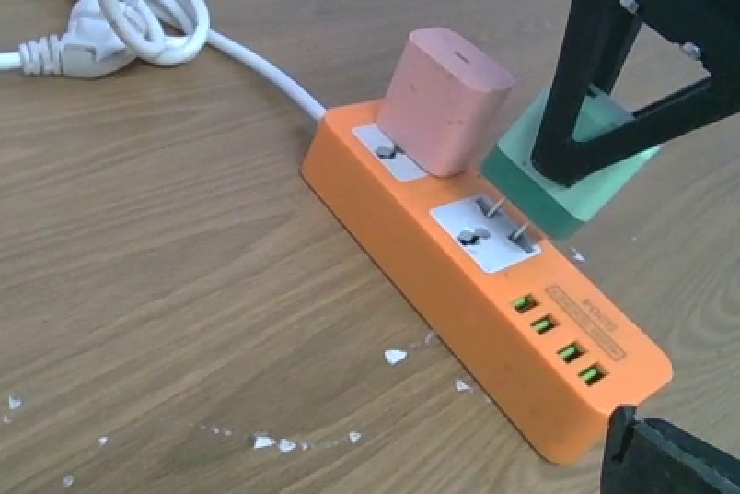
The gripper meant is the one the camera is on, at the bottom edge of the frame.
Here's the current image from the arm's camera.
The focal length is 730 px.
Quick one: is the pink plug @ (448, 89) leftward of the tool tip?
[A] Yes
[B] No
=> B
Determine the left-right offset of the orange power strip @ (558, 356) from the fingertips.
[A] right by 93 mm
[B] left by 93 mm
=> A
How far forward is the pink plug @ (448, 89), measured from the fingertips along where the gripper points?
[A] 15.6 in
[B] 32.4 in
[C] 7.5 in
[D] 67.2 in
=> C
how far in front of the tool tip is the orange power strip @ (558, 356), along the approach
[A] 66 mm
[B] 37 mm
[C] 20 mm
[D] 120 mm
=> D
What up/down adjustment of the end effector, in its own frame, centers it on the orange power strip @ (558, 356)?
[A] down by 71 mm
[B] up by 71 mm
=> A
